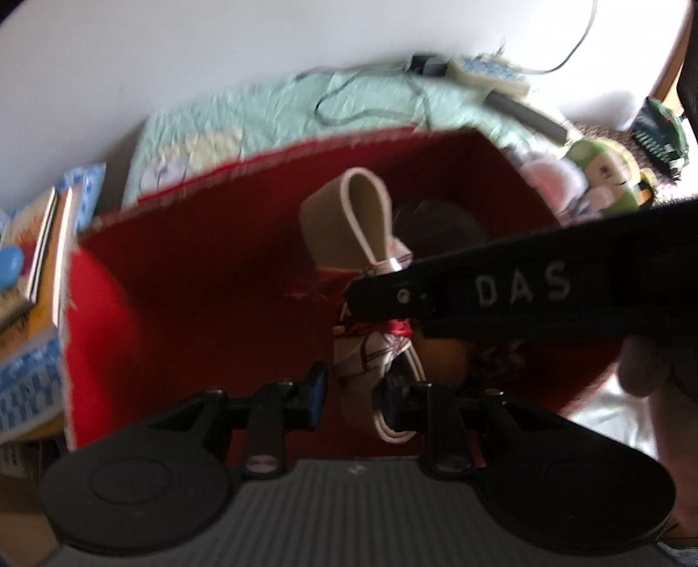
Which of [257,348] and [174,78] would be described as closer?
[257,348]

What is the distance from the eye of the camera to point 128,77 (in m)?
0.34

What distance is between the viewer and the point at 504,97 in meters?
0.49

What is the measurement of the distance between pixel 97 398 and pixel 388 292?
0.16 m

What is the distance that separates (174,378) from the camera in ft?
0.73

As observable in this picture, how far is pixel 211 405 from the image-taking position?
0.08 meters

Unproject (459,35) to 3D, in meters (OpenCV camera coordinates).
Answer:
(0.196, -0.505, 0.475)

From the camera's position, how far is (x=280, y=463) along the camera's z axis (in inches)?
2.37

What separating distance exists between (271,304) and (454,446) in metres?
0.22

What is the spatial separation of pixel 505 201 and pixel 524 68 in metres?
0.65

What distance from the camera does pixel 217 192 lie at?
0.17m

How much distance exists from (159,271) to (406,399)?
0.19 m

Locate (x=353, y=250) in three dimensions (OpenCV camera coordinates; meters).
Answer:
(-0.003, -0.016, 0.130)

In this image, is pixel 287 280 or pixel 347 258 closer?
pixel 347 258

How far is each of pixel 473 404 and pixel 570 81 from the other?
3.207ft

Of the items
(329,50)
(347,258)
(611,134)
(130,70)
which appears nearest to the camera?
(347,258)

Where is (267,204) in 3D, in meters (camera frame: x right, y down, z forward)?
(-0.058, -0.053, 0.193)

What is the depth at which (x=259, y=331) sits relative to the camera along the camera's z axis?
9.93 inches

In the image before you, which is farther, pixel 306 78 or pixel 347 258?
pixel 306 78

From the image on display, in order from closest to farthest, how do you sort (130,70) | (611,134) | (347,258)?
(347,258), (130,70), (611,134)

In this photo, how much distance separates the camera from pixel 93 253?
15.3 centimetres

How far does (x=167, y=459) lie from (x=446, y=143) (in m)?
0.23

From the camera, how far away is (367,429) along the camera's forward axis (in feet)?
0.40
